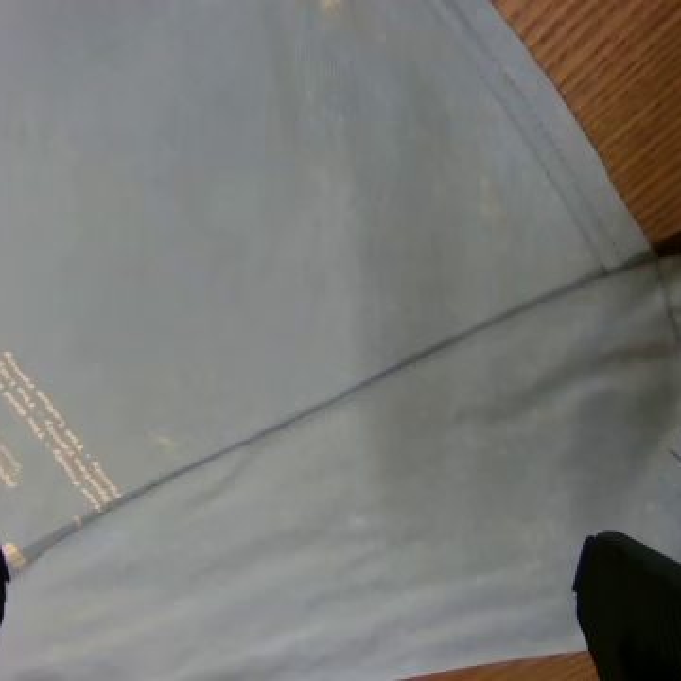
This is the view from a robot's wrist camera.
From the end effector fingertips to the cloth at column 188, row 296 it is 0.168 m.
